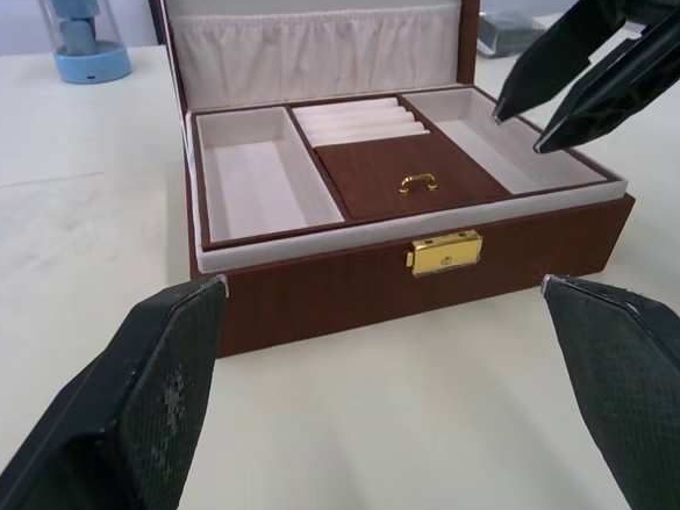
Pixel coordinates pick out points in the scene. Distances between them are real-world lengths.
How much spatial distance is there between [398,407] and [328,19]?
283 millimetres

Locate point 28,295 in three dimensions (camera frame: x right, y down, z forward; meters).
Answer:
(-0.174, 0.023, 0.257)

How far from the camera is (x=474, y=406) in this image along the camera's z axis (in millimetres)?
201

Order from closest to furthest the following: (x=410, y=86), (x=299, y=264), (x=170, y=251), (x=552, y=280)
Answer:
(x=552, y=280), (x=299, y=264), (x=170, y=251), (x=410, y=86)

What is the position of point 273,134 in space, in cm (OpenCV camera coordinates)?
(-5.0, -9.2, 34.8)

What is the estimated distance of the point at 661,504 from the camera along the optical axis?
0.07 m

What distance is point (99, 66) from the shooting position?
53.5 centimetres

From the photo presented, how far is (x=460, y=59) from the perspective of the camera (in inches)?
14.45

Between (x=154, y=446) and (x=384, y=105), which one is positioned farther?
(x=384, y=105)

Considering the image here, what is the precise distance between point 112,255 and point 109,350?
24.4 cm

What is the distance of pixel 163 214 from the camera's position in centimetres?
31.5

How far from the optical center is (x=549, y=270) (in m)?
0.25

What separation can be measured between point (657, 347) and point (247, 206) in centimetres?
24.6

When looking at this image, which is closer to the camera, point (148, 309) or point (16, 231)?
point (148, 309)

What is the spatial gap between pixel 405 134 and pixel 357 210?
0.11 m

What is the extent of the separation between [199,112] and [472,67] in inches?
8.53

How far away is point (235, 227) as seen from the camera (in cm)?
26.8

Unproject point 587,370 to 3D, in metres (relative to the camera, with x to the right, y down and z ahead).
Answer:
(0.047, 0.022, 0.085)

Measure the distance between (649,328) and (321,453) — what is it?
0.14 m

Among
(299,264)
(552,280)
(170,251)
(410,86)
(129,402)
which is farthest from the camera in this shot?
(410,86)

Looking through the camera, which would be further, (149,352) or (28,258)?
(28,258)

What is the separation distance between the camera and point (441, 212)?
0.698ft

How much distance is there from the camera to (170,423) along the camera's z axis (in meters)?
0.07
